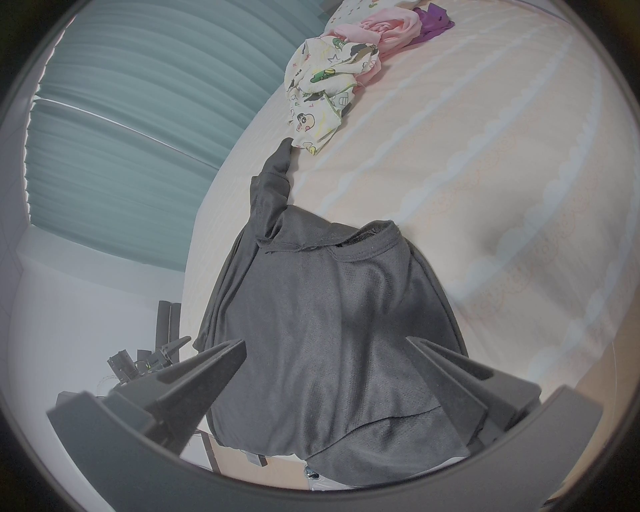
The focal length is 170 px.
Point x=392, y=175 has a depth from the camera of 15cm.
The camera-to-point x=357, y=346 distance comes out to 13cm.
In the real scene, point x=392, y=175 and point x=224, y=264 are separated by 38cm, point to point.
